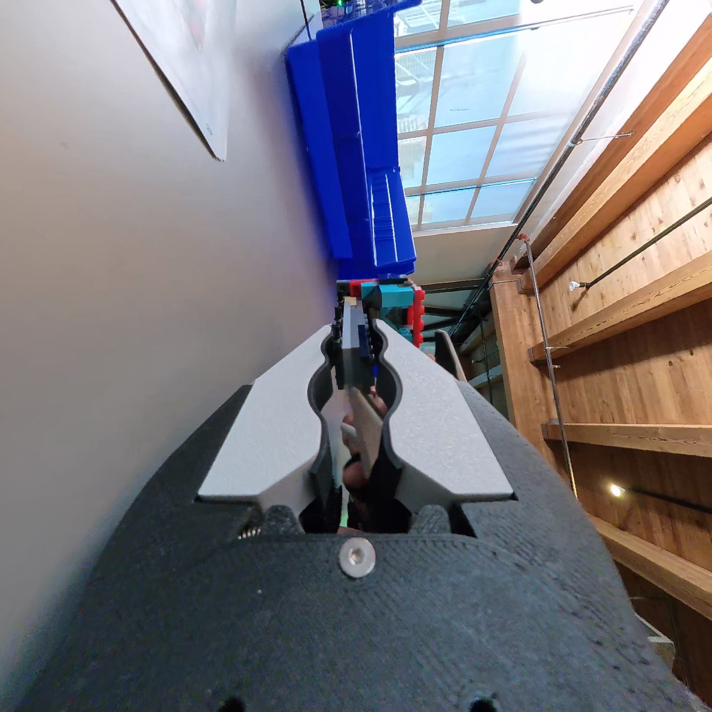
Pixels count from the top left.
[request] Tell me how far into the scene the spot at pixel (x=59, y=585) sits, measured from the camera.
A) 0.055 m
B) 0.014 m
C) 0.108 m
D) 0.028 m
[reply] A
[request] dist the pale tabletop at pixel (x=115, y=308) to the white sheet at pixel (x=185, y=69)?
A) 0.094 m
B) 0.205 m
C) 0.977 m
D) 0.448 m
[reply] A
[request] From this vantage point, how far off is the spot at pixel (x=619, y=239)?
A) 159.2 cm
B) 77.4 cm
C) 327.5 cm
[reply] C
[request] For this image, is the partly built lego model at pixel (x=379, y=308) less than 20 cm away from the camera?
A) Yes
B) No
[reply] A
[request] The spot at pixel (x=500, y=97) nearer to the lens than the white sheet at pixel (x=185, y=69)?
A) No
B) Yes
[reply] A
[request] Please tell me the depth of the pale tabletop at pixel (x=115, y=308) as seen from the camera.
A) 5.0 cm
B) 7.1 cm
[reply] B
